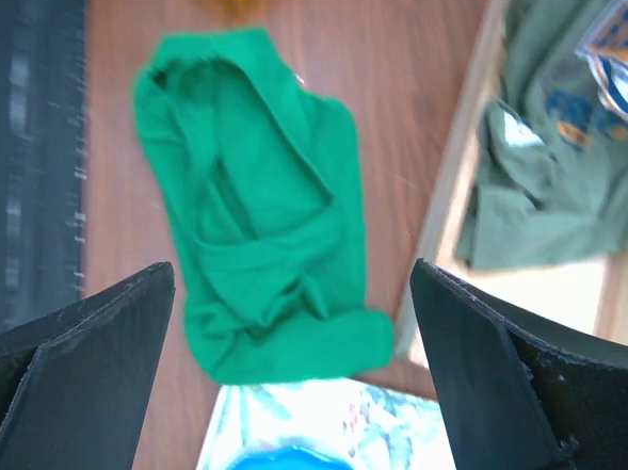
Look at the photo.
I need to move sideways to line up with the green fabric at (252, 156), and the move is 0.04 m to the left.
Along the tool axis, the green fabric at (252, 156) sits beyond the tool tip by 0.23 m.
